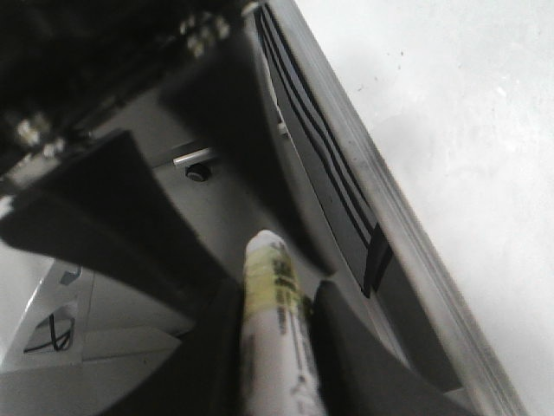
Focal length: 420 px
Q1. Which is further off, pixel (381,62) or pixel (174,354)?
A1. pixel (381,62)

Q2. How far does the camera sit from pixel (229,291) (cm)? Leave out the unit.
A2. 10.3

Q3. Which has the lower depth value, pixel (300,263) or pixel (77,120)?
A3. pixel (77,120)

Q4. How far into the scene is pixel (349,26), counting from the camera (cm)? Leave out the unit.
A4. 28.4

Q5. Determine the distance from pixel (174,354) to pixel (381,62). Use cm. Leave out the unit.
A5. 22.8

Q6. If I drew a straight line from pixel (349,26) to pixel (300,263), how long would it be (cm)? Leave out the unit.
A6. 16.0

